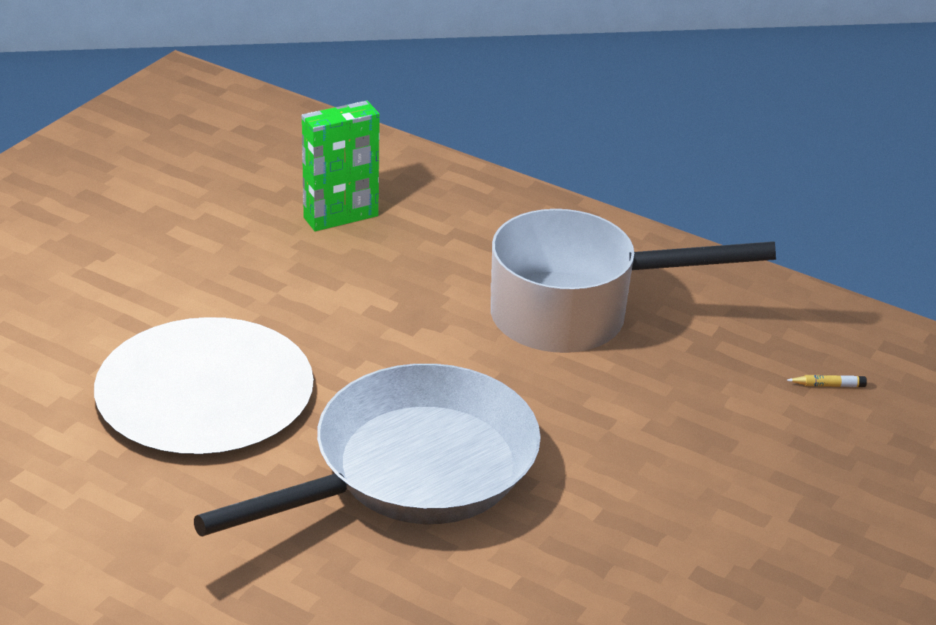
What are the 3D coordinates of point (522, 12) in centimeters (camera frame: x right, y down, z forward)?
(13.6, -74.7, 433.6)

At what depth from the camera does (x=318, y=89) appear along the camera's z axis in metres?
4.107

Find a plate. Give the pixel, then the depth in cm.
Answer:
[203, 385], 198.5 cm

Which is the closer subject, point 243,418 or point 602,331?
point 243,418

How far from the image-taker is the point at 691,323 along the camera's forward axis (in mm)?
2127

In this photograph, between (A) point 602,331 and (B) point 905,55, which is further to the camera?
(B) point 905,55

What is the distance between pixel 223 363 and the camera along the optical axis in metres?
2.019

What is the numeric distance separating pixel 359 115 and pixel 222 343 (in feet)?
1.166

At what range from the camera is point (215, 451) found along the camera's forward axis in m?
1.876

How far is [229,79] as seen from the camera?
8.433 ft

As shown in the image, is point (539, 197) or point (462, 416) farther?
point (539, 197)

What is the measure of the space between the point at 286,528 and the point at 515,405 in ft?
0.968

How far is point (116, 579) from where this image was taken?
173.8 cm

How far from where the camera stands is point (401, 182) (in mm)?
2359

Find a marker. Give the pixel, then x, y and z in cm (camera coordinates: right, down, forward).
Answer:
[831, 380], at (42.4, 8.0, 202.8)

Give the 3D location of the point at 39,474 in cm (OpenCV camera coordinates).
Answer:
(-45.8, 17.3, 185.8)

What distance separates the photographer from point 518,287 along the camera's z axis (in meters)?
2.035

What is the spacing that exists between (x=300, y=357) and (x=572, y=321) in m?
0.321

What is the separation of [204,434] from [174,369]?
5.04 inches
